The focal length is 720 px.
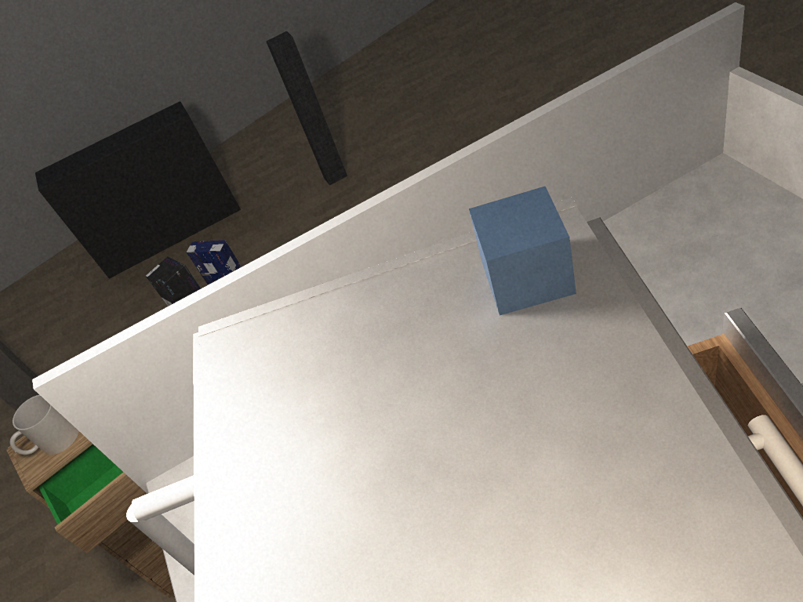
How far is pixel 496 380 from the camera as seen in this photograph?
34.1cm

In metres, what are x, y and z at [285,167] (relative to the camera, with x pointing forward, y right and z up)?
(3.341, -0.539, 0.623)

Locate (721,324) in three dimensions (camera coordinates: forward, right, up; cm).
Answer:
(109.1, 48.6, -3.6)

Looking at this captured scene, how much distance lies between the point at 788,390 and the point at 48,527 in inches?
94.90

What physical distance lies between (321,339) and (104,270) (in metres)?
2.96

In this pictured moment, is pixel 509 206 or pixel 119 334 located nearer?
pixel 509 206

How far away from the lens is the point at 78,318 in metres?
2.98

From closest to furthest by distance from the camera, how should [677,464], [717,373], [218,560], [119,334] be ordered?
1. [677,464]
2. [218,560]
3. [717,373]
4. [119,334]

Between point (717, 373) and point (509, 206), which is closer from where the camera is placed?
point (509, 206)

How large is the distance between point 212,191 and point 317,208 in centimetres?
46.1

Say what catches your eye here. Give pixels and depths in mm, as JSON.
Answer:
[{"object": "cube", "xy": [524, 250], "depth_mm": 337}]

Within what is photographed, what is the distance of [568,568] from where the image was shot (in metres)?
0.28

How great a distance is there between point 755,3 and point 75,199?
10.078 ft

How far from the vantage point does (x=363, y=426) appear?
34.3cm

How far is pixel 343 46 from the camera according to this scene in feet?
12.61

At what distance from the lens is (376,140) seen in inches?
129.77

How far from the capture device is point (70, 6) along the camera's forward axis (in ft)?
9.60

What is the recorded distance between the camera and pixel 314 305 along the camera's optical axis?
0.41 metres
